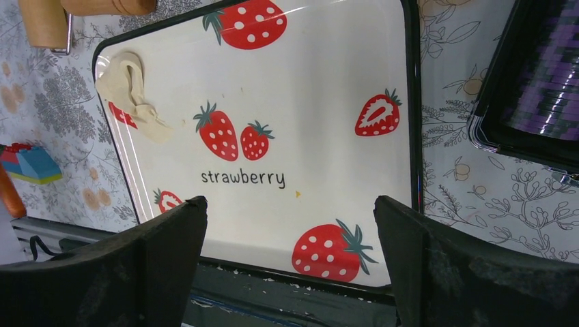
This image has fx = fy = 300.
the white strawberry-printed tray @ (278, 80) distance (gripper tips) ... 14.6 cm
forward gripper travel left to the dough ... 20.7 cm
side offset from the fingertips to the dough ... Left by 19.8 cm
